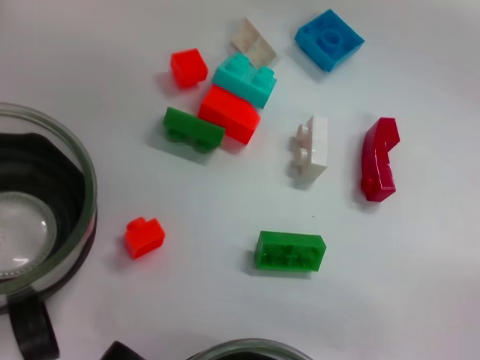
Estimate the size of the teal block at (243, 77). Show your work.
Real span ≈ 3.0 cm
Edges: (221, 65), (271, 92)
Apparent span = √((271 − 221)² + (92 − 65)²) = 57 px
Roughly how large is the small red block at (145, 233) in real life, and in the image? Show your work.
Real span ≈ 1.7 cm
Edges: (125, 244), (161, 225)
Apparent span = √((161 − 125)² + (244 − 225)²) = 41 px
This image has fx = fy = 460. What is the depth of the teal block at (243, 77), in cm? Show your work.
Depth = focal length × real span ÷ apparent span = 460 × 3.0 ÷ 57 = 24.2 cm
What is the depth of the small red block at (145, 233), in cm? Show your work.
Depth = focal length × real span ÷ apparent span = 460 × 1.7 ÷ 41 = 19.1 cm
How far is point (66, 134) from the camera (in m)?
0.181
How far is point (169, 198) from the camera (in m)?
0.227
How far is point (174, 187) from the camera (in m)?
0.230
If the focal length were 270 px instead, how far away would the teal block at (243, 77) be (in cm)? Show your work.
Depth = focal length × real span ÷ apparent span = 270 × 3.0 ÷ 57 = 14.2 cm
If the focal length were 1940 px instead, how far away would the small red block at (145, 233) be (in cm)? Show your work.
Depth = focal length × real span ÷ apparent span = 1940 × 1.7 ÷ 41 = 80.4 cm
